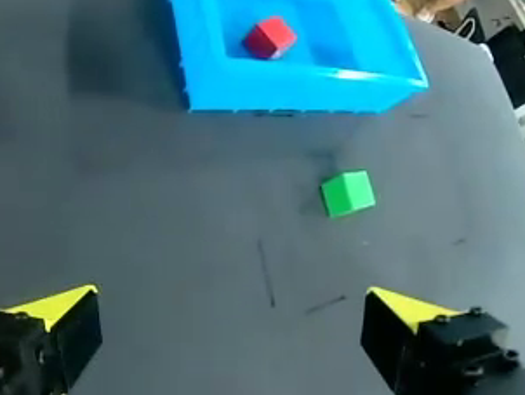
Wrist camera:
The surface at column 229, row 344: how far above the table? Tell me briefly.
Measured up from the table, the surface at column 229, row 344 is at 0 inches.
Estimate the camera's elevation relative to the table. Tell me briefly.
The lens's height over the table is 9 inches.
